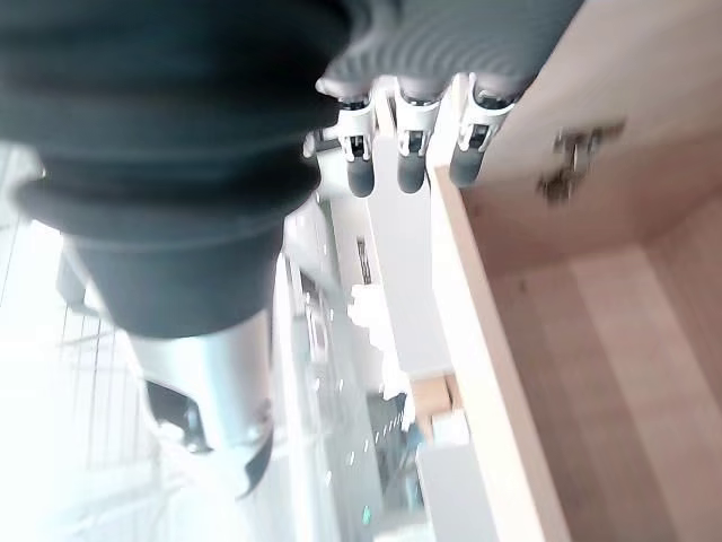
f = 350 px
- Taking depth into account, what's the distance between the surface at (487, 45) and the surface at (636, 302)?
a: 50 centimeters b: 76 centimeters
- a
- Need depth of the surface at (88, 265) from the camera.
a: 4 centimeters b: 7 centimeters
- b
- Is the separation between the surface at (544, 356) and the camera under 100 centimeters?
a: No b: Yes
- b
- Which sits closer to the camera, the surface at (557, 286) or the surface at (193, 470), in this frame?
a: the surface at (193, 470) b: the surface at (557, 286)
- a
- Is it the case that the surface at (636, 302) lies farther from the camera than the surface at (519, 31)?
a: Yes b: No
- a
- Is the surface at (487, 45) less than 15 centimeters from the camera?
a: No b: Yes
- b
